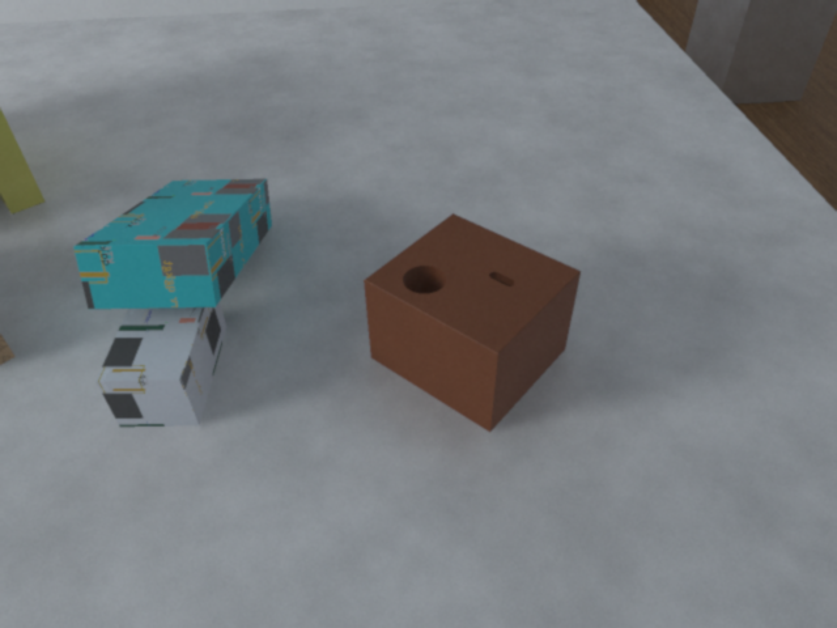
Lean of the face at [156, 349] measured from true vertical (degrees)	90
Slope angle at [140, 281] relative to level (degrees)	70
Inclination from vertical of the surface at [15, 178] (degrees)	0
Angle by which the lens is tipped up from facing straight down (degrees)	46
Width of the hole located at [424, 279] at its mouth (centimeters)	2.4
